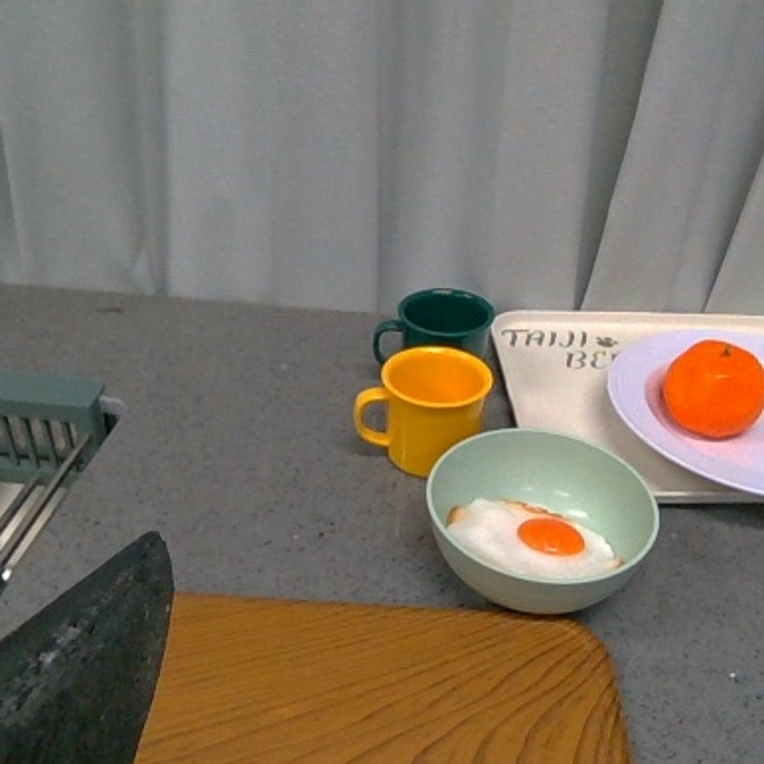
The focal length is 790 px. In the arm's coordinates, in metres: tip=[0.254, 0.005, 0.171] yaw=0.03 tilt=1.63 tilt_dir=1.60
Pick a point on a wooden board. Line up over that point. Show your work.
Wooden board: pixel (328, 741)
Where the gripper would land: below the image
Gap right in the image ≈ -0.046 m
Gap up in the image ≈ 0.181 m
Image right, in the arm's axes = (cos(yaw), sin(yaw)) = (cos(0.03), sin(0.03)) = (1.000, 0.030)
Image up, in the arm's axes = (-sin(yaw), cos(yaw)) = (-0.030, 1.000)
Move = gap right × image right + gap up × image up = -0.046 × (1.000, 0.030) + 0.181 × (-0.030, 1.000) = (-0.051, 0.180) m
Target = tip + move = (0.254, 0.005) + (-0.051, 0.180) = (0.203, 0.185) m
Length of the move = √((-0.051)² + 0.180²) = 0.187 m
Lined up before the move (within 0.02 m)? 0.187 ≥ 0.02, so no
